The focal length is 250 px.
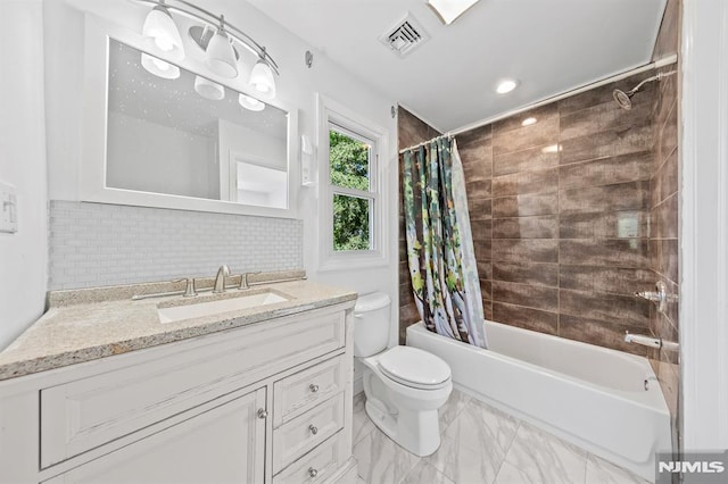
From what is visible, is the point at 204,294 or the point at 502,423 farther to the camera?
the point at 502,423

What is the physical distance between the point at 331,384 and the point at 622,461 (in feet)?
5.00

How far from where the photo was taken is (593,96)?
1.83 meters

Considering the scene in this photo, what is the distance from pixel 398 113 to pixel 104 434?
236cm

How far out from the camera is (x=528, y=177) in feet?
6.98

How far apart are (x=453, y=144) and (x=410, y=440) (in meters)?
1.91

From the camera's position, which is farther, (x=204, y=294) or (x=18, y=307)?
(x=204, y=294)

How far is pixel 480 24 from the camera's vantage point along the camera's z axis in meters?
1.35

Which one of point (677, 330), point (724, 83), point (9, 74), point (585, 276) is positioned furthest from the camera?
point (585, 276)

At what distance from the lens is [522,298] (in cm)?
218

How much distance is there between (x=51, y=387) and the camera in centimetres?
49

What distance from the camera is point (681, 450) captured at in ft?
3.13

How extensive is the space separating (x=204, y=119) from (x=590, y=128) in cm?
256

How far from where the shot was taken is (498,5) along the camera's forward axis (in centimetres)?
124

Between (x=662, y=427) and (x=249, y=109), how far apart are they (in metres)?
2.51

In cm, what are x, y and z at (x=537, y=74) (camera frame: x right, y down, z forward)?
(123, -118, 174)

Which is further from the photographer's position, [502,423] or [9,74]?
[502,423]

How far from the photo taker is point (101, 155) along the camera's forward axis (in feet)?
2.97

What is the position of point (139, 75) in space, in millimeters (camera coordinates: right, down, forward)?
(-915, -679, 1003)

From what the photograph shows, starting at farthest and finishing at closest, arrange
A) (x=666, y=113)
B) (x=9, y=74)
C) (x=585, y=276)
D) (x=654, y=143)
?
(x=585, y=276) > (x=654, y=143) > (x=666, y=113) > (x=9, y=74)

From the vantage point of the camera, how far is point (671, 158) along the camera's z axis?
1.17 metres

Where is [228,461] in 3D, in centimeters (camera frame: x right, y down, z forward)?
(-41, 67, 75)

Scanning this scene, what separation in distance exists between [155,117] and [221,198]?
0.40 m
